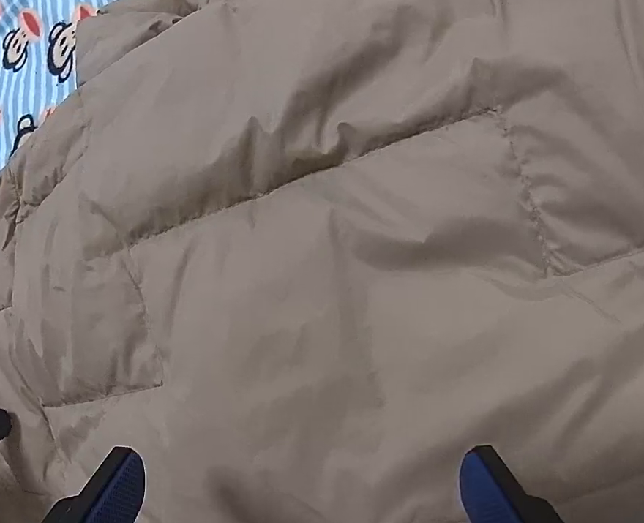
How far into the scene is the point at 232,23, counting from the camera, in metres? Depth: 0.164 metres.
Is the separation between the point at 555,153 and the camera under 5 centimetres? No.
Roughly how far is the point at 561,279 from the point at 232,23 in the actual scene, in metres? It comes to 0.154 metres.
